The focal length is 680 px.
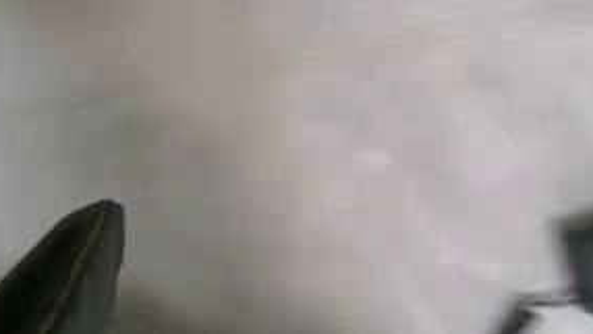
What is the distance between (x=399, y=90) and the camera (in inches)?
31.32

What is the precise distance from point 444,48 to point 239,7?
247 millimetres

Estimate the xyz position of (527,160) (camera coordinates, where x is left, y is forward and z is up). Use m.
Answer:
(-0.269, 0.772, 0.006)

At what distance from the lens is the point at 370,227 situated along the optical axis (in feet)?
2.517

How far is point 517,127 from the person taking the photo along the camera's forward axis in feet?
2.556

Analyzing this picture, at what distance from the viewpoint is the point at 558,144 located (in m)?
0.772

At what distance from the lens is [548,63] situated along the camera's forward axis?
78.9 centimetres

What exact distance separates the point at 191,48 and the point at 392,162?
10.80 inches

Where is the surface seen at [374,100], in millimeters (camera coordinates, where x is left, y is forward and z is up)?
(-92, 796, 75)

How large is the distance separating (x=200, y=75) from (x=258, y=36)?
8.3 centimetres

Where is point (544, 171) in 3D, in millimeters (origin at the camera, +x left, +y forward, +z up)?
(-288, 771, -6)

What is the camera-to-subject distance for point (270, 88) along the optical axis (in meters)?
0.809

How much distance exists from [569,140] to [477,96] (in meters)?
0.117

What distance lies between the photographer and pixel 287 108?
2.635 ft

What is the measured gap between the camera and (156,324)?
2.560 ft

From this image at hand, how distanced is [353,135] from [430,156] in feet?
0.302

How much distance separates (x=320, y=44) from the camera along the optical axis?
0.809 metres

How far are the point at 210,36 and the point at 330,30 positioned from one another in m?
0.143
